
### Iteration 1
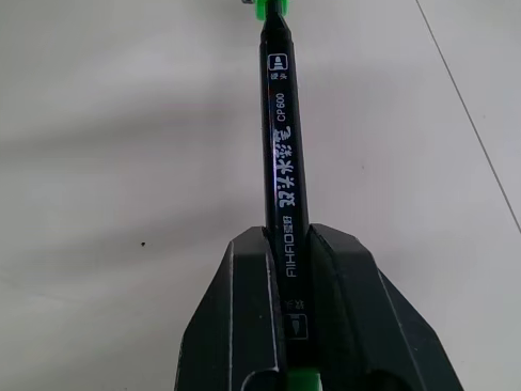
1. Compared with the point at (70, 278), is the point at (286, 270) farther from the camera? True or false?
false
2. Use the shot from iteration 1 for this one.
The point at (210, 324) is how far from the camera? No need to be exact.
About 0.06 meters from the camera.
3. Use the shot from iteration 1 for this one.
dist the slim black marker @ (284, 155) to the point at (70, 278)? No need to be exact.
Roughly 0.10 meters.

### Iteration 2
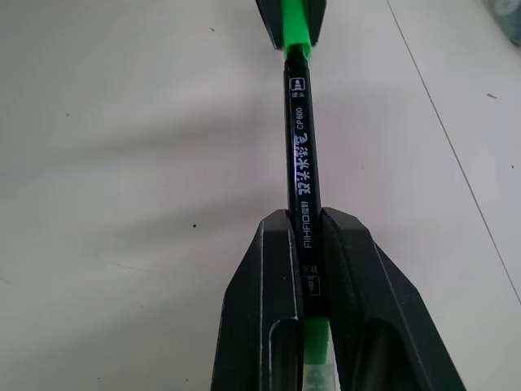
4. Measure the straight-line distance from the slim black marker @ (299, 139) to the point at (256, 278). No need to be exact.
I'd say 0.05 meters.

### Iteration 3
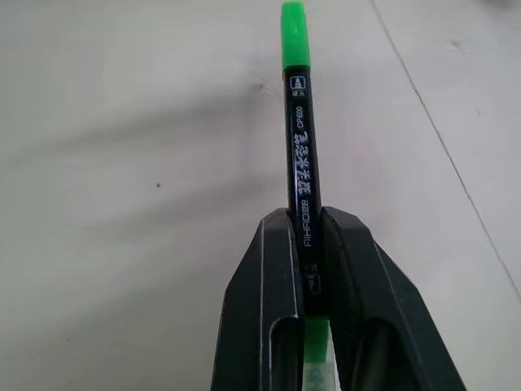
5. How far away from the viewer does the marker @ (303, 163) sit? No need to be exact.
Maybe 0.09 meters.
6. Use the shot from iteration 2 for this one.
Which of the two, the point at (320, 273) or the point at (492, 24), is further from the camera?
Farther: the point at (492, 24)
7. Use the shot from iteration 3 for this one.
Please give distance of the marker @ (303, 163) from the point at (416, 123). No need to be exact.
About 0.17 meters, straight-line.
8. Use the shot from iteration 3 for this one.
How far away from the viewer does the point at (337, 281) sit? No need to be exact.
Approximately 0.07 meters.
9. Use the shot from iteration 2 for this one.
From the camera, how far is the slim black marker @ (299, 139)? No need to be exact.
Its depth is about 0.10 meters.
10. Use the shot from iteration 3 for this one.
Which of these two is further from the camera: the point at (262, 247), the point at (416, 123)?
the point at (416, 123)
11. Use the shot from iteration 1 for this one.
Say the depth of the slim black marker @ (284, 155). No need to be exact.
It's 0.10 meters away.
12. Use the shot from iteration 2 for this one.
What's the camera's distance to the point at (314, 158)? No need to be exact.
The point at (314, 158) sits about 0.10 meters away.
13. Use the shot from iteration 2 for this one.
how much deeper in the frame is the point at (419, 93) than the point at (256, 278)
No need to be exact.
Around 0.17 meters, I think.
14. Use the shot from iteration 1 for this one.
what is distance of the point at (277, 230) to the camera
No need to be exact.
0.09 meters, roughly.
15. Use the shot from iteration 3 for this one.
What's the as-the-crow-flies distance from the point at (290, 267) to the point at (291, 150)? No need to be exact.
0.04 meters or so.
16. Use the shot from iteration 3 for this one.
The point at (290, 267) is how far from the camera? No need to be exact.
That's 0.07 meters.
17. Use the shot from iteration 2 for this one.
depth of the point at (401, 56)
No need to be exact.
Estimated at 0.24 meters.
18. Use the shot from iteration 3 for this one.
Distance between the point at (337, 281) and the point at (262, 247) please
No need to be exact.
~0.02 meters
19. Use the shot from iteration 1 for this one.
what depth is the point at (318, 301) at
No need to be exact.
Close to 0.08 meters.
